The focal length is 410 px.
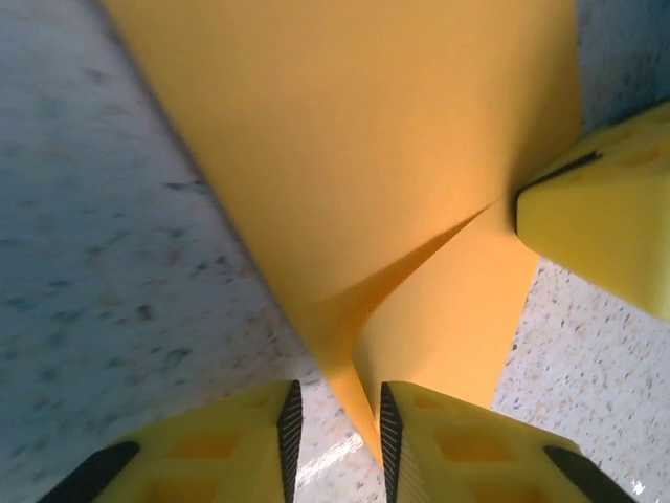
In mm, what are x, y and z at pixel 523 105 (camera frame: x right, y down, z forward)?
(49, -38, 106)

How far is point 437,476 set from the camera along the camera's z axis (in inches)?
2.18

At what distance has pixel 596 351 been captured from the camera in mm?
152

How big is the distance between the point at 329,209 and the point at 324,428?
0.191 ft

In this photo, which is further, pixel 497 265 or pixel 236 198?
pixel 497 265

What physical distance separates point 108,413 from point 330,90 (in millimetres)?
80

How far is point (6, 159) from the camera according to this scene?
0.065 meters

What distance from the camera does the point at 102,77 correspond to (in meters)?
0.067

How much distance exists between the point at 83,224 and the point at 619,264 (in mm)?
110

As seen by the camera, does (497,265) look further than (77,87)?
Yes

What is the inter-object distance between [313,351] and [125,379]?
0.041 metres

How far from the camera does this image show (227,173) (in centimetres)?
8.0

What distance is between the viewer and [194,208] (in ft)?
0.259

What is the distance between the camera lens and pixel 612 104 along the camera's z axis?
12.0 cm

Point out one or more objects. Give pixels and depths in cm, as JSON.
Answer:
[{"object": "paper", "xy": [366, 157], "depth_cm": 9.1}]

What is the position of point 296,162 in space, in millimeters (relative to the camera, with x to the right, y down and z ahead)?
(-8, -18, 85)

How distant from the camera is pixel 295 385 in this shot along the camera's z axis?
0.287 feet
